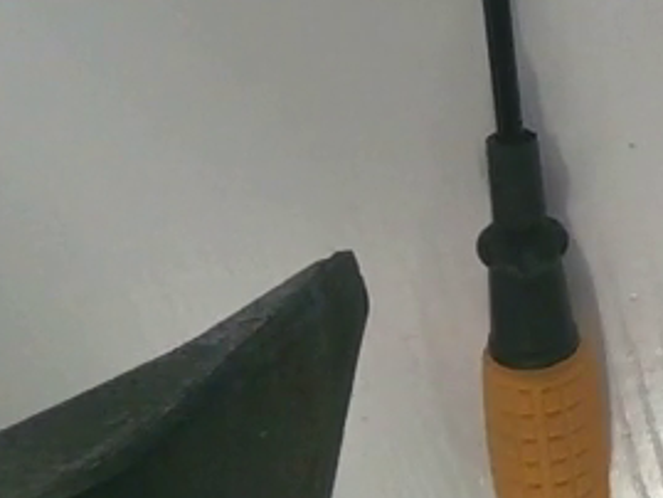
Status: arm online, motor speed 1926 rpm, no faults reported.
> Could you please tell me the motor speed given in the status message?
1926 rpm
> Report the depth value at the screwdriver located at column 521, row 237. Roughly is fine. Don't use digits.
Seven inches
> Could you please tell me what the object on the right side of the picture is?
A screwdriver-like tool with an orange handle
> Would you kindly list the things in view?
Dark gripper finger, orange-and-black hand tool, pale surface
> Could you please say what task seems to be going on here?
The gripper seems to be near a hand tool on a pale surface, perhaps about to pick it up.
